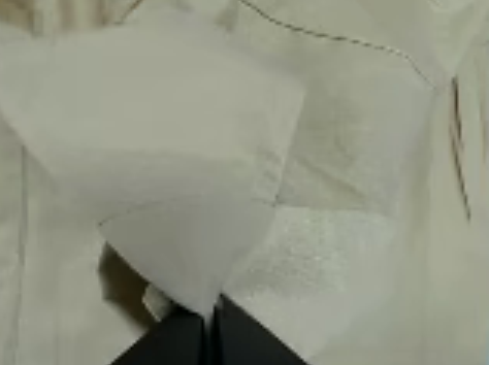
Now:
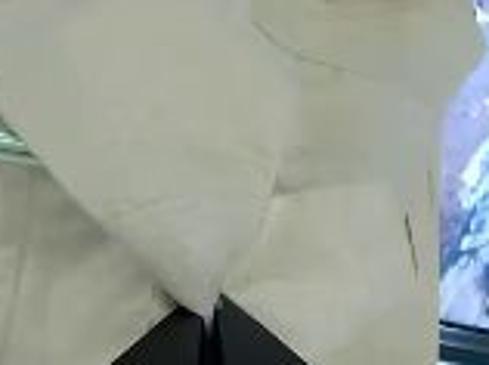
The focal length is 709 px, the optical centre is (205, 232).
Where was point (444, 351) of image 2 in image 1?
out of view
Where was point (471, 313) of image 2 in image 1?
out of view
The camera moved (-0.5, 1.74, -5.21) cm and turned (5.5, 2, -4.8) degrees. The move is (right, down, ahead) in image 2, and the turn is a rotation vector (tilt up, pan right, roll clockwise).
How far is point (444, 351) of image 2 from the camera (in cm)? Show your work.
Match in image 1: out of view, so can't triangulate
Depth by eye ≈ 46.3 cm
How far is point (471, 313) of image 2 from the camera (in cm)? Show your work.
Match in image 1: out of view, so can't triangulate
Depth by eye ≈ 45.6 cm
